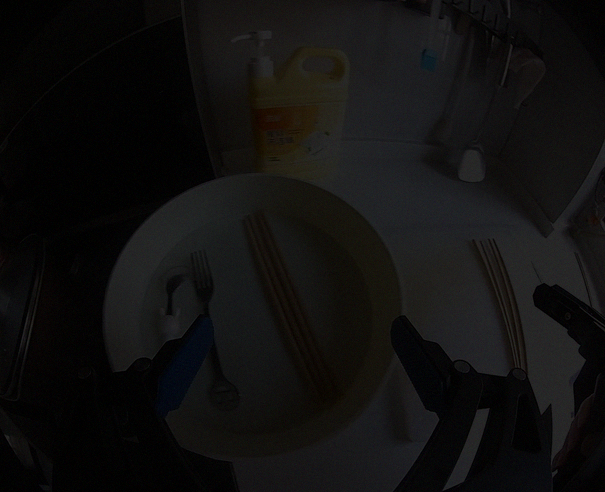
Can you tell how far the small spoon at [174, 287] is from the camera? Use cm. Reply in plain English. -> Roughly 22.2 cm.
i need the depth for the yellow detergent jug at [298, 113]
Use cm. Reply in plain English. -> Somewhere near 26.4 cm.
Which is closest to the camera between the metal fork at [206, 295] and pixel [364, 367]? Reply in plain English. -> That's pixel [364, 367].
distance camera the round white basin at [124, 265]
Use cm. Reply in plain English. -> I'd say 19.7 cm.
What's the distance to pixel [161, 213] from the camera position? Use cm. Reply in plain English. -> 23.1 cm from the camera.
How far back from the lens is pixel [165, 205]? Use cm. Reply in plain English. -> 23.1 cm, roughly.
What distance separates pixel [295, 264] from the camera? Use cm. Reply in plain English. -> That's 25.7 cm.
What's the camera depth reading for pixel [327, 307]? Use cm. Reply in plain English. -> Close to 23.1 cm.
